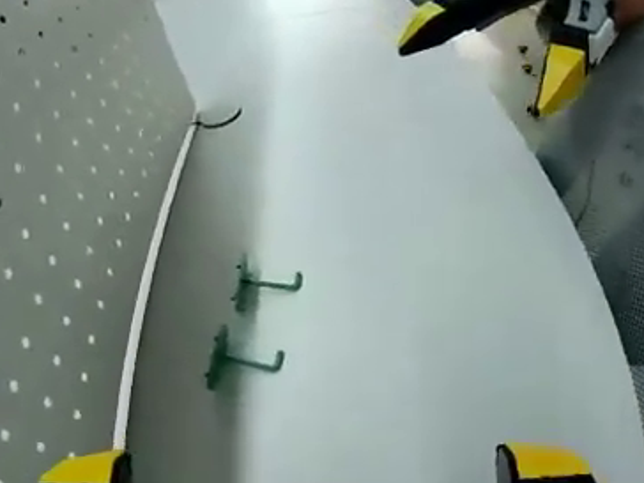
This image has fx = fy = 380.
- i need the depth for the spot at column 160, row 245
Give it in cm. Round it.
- 31 centimeters.
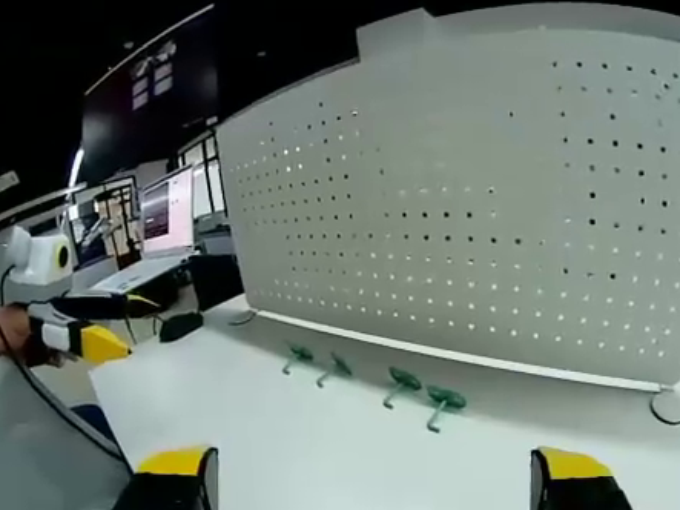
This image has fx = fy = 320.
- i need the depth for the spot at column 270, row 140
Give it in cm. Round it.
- 48 centimeters.
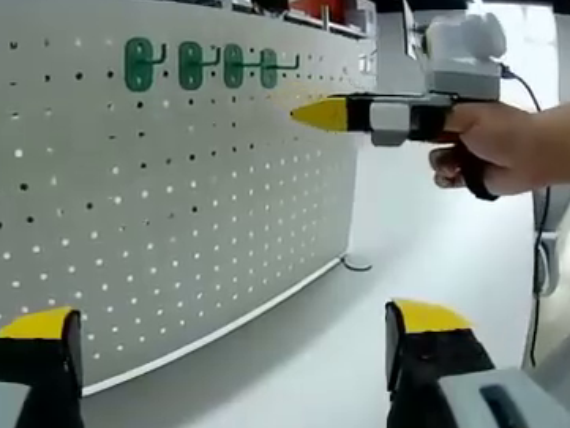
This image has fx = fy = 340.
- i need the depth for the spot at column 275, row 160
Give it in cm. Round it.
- 39 centimeters.
